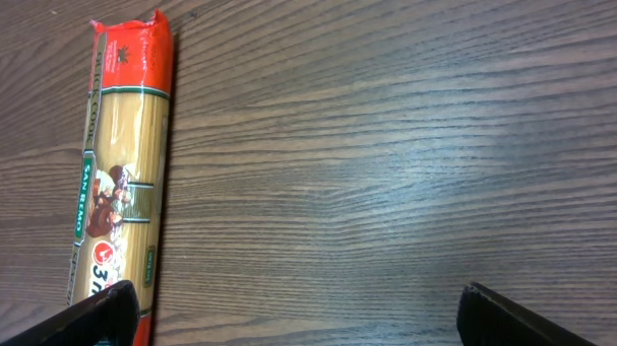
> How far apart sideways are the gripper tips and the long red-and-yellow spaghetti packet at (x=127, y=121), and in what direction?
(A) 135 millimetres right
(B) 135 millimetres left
B
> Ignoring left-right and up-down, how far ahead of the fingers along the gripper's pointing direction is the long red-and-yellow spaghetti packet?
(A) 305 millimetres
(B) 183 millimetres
B
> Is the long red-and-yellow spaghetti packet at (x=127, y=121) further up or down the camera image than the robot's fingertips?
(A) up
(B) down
A
